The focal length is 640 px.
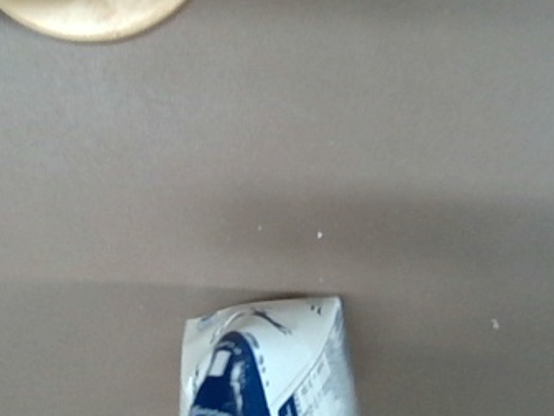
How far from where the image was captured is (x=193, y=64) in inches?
12.39

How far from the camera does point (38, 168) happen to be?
316mm

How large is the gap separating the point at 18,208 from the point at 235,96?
123 mm

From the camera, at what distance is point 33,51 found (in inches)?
12.27

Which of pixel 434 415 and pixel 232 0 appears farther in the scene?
pixel 434 415

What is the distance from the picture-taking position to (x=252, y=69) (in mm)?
316

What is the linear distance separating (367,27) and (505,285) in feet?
0.477

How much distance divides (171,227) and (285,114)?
0.260 feet

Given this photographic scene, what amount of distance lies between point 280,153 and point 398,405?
146mm

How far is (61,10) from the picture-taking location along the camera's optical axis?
302 mm

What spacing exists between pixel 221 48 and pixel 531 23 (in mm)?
148

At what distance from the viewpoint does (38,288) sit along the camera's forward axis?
0.321m

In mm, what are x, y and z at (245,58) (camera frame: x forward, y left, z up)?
(315, 15, 71)

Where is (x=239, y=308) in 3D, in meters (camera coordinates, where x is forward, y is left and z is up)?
(0.322, 0.019, -0.051)

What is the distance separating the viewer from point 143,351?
1.068ft

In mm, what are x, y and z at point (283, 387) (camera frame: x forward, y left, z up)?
(215, -2, -62)

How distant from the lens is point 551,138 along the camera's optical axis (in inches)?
12.71

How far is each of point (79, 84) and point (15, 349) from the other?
14.1 centimetres

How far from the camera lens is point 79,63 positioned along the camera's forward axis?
1.027ft

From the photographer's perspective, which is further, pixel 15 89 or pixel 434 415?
pixel 434 415
